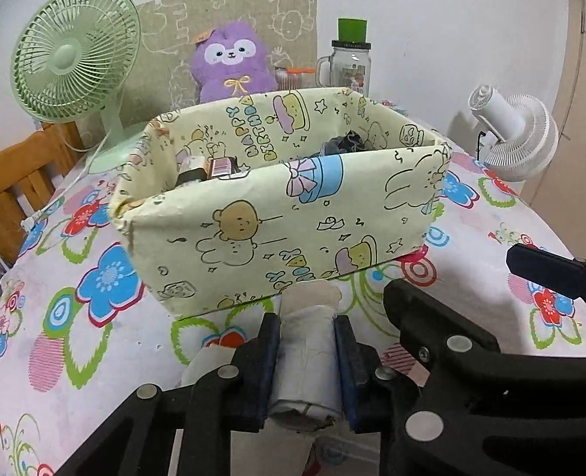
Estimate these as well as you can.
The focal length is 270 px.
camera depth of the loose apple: Loose apple not found.
camera-to-surface at (329, 315) distance: 11 cm.
the surface at (434, 377) to the surface at (239, 32) straight line: 56 cm.
